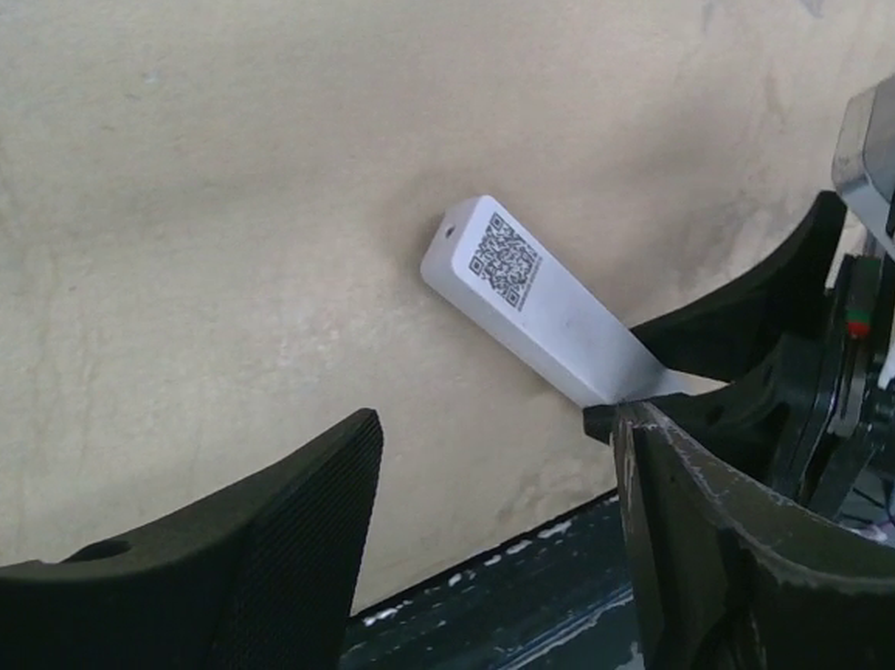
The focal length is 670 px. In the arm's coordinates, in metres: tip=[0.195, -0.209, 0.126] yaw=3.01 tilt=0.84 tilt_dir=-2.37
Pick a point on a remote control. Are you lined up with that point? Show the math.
Remote control: pixel (534, 298)
Spot straight below the gripper: (332, 312)
Gap right in the image ≈ 0.066 m
Gap up in the image ≈ 0.004 m
Image right, in the arm's axes = (cos(yaw), sin(yaw)) = (cos(3.01), sin(3.01)) = (-0.991, 0.131)
Image up, in the arm's axes = (-sin(yaw), cos(yaw)) = (-0.131, -0.991)
Move = gap right × image right + gap up × image up = 0.066 × (-0.991, 0.131) + 0.004 × (-0.131, -0.991) = (-0.066, 0.005) m
Goal = tip + move = (0.195, -0.209) + (-0.066, 0.005) = (0.129, -0.204) m
Length of the move = √((-0.066)² + 0.005²) = 0.066 m
Lined up (within 0.02 m)? 0.066 ≥ 0.02, so no
